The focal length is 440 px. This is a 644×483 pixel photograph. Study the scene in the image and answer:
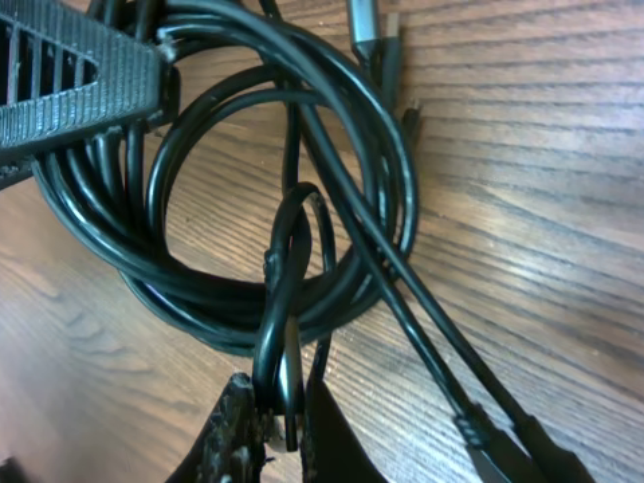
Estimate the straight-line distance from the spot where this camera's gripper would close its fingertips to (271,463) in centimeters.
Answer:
15.4

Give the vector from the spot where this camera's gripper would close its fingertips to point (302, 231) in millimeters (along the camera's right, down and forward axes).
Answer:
(1, -37, 19)

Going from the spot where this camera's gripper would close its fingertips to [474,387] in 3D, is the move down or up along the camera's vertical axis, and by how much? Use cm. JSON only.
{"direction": "down", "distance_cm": 2.0}

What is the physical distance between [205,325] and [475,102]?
12.4 cm

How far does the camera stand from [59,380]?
35.5cm

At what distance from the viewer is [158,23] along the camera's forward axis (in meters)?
0.115

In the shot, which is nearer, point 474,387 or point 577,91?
point 577,91

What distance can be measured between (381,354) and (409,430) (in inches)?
1.25

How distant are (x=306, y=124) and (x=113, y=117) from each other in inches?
2.26

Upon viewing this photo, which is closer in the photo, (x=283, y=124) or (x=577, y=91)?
(x=577, y=91)

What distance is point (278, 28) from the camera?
0.366 feet

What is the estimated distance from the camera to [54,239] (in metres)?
0.353

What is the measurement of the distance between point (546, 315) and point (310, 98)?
107 mm

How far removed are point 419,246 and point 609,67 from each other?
0.084 metres

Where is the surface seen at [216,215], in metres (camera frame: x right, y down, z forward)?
(-0.059, -0.015, 0.240)

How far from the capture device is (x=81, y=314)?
1.084 feet

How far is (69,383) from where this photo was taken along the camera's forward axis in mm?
346

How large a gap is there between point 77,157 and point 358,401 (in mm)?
150

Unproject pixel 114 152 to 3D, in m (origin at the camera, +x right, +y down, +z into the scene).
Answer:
(-0.054, -0.023, 0.110)

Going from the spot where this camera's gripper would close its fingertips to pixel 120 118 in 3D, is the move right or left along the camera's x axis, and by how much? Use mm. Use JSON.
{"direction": "left", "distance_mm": 42}

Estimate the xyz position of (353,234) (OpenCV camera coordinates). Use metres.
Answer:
(0.009, -0.002, 0.123)

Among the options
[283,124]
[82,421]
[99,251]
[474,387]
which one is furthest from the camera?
[82,421]

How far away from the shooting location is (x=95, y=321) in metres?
0.319

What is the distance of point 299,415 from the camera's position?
3.37 inches

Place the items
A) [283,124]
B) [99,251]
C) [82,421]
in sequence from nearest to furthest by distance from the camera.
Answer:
[99,251]
[283,124]
[82,421]

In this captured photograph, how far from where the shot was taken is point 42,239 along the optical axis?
1.195 ft
